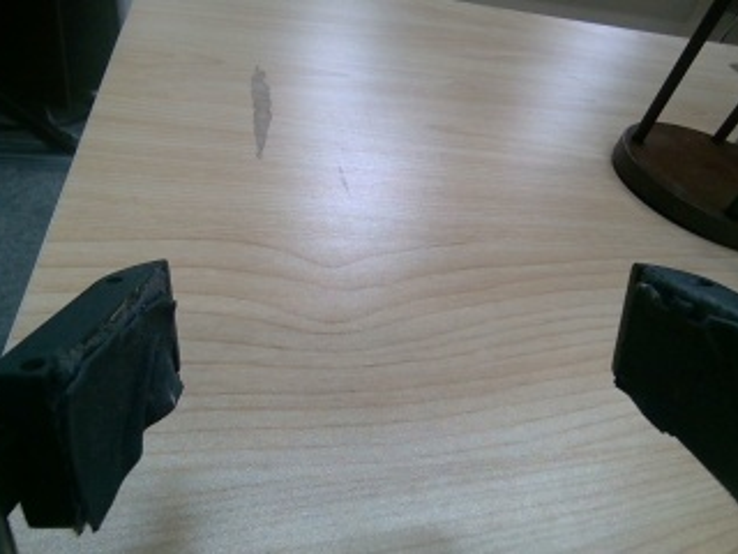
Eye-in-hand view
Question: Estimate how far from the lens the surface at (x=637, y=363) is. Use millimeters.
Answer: ~90 millimeters.

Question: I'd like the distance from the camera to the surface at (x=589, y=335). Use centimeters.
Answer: ~18 centimeters.

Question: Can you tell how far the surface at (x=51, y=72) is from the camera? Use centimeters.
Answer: ~115 centimeters.

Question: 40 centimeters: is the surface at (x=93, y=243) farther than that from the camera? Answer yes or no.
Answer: No.

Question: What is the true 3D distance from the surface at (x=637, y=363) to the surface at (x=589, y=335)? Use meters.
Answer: ~0.09 meters.

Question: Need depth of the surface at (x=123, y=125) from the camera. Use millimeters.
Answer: ~213 millimeters.

